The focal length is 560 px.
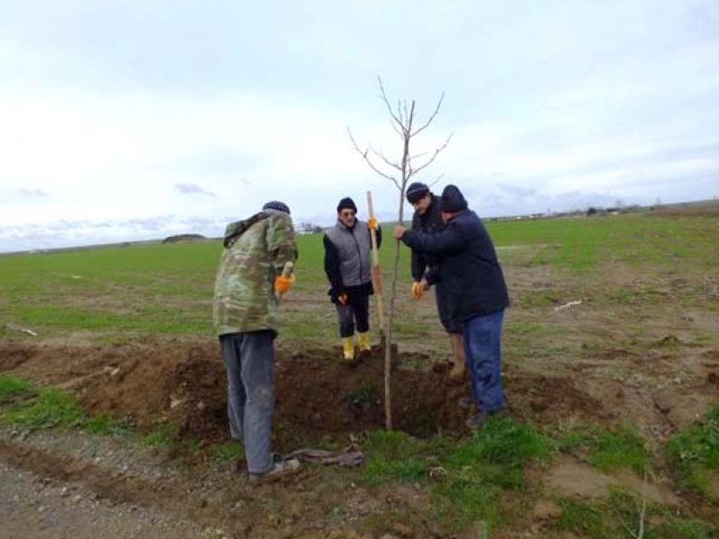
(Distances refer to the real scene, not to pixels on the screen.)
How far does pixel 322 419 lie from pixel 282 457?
1127 mm

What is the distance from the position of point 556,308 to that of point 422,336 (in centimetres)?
394

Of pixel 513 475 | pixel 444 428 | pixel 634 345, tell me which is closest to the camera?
pixel 513 475

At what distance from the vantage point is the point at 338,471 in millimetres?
4662

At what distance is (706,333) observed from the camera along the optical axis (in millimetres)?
8851

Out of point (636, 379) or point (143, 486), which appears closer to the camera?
point (143, 486)

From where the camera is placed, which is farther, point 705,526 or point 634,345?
point 634,345

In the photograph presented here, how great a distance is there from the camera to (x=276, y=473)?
4.64 meters

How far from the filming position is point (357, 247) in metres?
6.91

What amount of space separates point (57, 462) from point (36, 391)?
7.15ft

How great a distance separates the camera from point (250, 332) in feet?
15.2

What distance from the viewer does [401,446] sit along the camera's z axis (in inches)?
195

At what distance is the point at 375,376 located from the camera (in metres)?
6.59

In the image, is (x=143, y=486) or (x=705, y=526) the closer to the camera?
(x=705, y=526)

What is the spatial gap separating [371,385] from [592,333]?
15.7 feet

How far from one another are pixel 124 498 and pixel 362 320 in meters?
3.52

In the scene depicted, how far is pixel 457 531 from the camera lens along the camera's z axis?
3.80 meters

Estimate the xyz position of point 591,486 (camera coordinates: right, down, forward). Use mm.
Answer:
(1732, 1621, 4217)

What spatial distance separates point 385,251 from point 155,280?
39.6ft

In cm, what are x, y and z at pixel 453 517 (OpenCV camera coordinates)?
(66, 173, 394)

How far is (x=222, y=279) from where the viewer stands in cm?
478

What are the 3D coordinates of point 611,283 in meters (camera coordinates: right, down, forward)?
(6.90, 0.40, 15.38)

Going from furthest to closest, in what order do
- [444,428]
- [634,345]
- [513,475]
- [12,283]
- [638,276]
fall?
1. [12,283]
2. [638,276]
3. [634,345]
4. [444,428]
5. [513,475]
